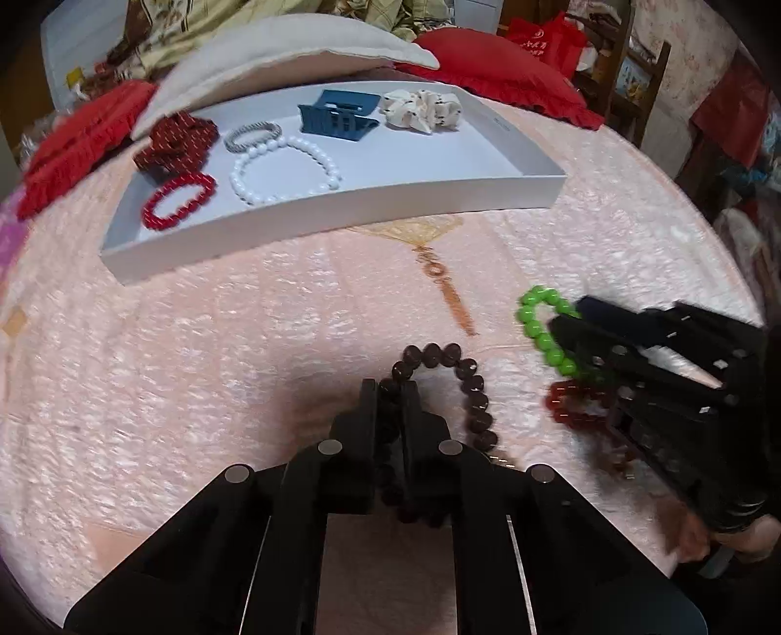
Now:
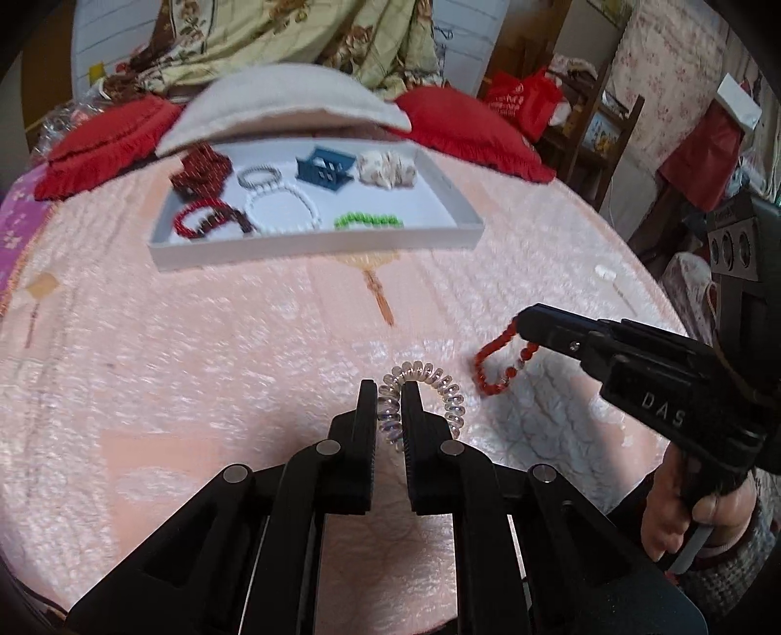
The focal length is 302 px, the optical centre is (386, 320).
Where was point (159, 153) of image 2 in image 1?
[134, 136]
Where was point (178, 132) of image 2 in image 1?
[154, 108]
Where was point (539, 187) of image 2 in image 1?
[590, 134]
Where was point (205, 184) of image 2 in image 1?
[180, 156]
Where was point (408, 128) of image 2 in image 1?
[436, 66]
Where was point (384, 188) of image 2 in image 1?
[422, 132]
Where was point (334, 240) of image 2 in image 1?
[363, 204]
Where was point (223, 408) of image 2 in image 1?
hidden
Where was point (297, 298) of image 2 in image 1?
[316, 303]
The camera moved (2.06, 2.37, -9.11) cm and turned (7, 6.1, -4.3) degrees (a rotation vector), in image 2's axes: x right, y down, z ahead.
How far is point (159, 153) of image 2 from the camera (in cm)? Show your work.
Same point in image 1: (134, 136)
Lens distortion: too large to triangulate
Depth: about 31.7 cm
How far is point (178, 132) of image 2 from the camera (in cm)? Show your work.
Same point in image 1: (154, 108)
Lens distortion: too large to triangulate
Depth: about 32.2 cm
